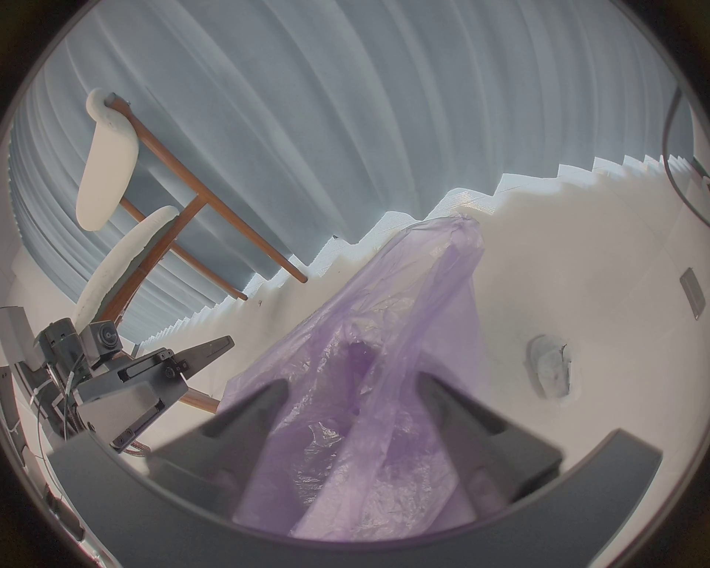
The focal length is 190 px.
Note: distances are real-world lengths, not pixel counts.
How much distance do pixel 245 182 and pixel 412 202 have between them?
43.3 cm

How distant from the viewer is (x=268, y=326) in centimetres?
59.7

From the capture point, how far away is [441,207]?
518mm

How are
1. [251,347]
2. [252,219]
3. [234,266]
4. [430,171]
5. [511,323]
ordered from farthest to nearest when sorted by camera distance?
[234,266]
[251,347]
[252,219]
[430,171]
[511,323]

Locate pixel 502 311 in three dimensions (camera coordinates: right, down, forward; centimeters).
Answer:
(27.3, 5.0, 29.9)

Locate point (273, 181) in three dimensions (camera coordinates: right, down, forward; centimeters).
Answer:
(-21.7, -27.3, 45.1)

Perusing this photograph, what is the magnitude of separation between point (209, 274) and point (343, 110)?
2.333ft

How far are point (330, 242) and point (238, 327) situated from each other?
49.5cm

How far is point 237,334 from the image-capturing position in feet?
2.169

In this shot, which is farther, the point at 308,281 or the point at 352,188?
the point at 308,281

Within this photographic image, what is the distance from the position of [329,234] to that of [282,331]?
35.2 centimetres

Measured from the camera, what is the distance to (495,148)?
34.1 cm

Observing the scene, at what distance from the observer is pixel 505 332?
277 mm

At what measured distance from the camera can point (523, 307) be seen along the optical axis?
28.0 centimetres

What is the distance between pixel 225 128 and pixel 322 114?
0.238m

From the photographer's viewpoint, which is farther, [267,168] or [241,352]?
[241,352]

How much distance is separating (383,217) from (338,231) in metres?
0.149

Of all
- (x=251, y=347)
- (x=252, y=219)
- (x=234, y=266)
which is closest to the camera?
(x=252, y=219)

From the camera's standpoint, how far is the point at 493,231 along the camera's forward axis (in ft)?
1.299

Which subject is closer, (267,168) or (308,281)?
(267,168)

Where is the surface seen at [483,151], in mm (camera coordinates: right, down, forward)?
(308, -319, 348)

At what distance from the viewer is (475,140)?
0.341 m

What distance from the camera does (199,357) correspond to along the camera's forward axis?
147mm
